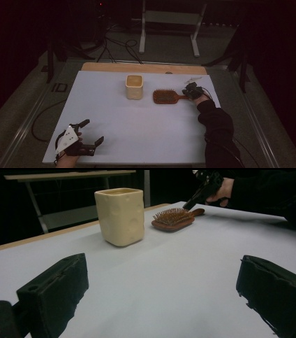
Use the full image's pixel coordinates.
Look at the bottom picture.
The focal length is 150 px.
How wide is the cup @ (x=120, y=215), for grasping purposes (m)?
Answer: 0.100 metres
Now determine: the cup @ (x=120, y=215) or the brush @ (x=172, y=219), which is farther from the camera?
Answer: the brush
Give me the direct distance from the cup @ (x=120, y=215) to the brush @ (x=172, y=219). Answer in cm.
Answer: 17.9 centimetres
